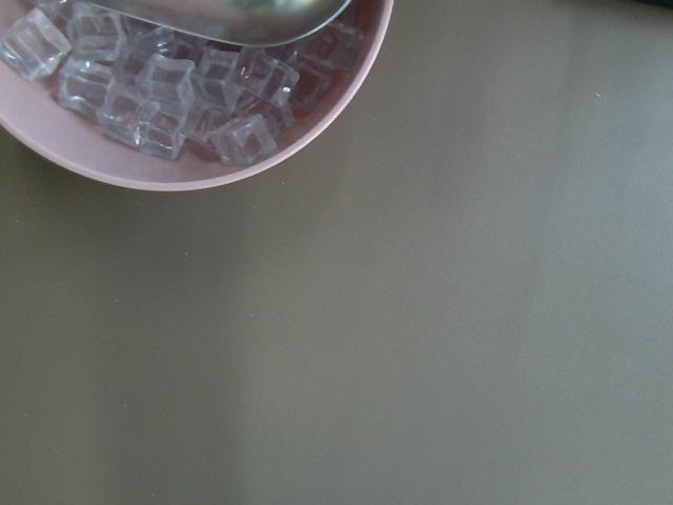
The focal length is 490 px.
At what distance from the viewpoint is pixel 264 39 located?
0.217 m

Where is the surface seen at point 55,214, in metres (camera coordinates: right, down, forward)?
(-0.178, -0.023, 0.305)

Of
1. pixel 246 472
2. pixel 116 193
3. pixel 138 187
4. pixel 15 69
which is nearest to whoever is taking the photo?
pixel 138 187

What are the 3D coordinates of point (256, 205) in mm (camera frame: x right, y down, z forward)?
(-52, -29, 312)

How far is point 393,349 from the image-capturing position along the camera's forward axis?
32.7 cm

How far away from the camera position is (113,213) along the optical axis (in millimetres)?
307

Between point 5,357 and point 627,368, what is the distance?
41.7 cm

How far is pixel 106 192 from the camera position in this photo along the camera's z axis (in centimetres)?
30.6

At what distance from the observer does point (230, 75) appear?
0.813 ft

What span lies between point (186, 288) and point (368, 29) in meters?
0.192

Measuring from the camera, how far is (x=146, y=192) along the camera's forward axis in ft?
1.010

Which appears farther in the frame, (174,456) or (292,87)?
(174,456)

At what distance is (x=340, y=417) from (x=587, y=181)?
0.229 meters

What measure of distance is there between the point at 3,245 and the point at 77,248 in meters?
0.045

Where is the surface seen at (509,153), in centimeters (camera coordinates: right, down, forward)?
(11.2, -6.4, 31.9)

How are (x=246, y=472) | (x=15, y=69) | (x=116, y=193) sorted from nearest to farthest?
(x=15, y=69), (x=116, y=193), (x=246, y=472)

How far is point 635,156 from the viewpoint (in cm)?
32.4

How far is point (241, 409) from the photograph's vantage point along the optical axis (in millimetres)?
325

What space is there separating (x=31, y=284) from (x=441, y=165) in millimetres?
273

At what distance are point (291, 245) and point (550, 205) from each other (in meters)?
0.174

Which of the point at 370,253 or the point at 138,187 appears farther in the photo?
the point at 370,253

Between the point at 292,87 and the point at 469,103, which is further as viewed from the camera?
the point at 469,103

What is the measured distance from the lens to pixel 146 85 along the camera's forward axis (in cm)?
25.2
